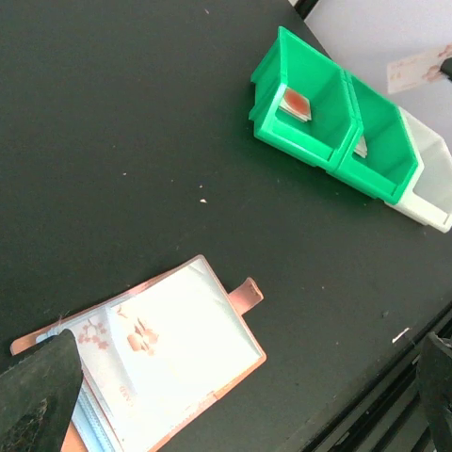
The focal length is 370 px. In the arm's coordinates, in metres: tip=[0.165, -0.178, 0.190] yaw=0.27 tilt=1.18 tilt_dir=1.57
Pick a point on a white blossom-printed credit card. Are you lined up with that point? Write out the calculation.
White blossom-printed credit card: at (171, 353)
Where the gripper would land, going straight down: (90, 438)
Gap right in the picture ≈ 0.043 m
Gap up in the picture ≈ 0.058 m
Picture right, in the arm's axes = (cos(yaw), sin(yaw)) = (cos(0.27), sin(0.27)) = (0.964, 0.267)
Picture up, in the arm's axes = (-sin(yaw), cos(yaw)) = (-0.267, 0.964)
Move = gap right · picture right + gap up · picture up = 0.043 · (0.964, 0.267) + 0.058 · (-0.267, 0.964) = (0.026, 0.067) m
Target = tip + move = (0.165, -0.178) + (0.026, 0.067) = (0.191, -0.111) m
Distance to move = √(0.026² + 0.067²) = 0.072 m
Lined up (within 0.02 m)? 0.072 ≥ 0.02, so no
